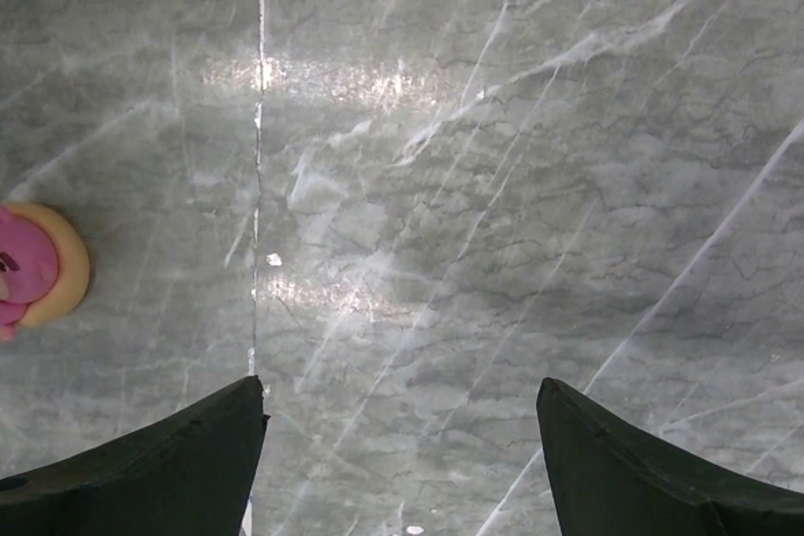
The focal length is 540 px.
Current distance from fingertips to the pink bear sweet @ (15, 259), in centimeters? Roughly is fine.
17 cm
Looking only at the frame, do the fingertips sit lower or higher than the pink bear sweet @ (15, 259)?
lower
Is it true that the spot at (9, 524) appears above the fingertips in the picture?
no
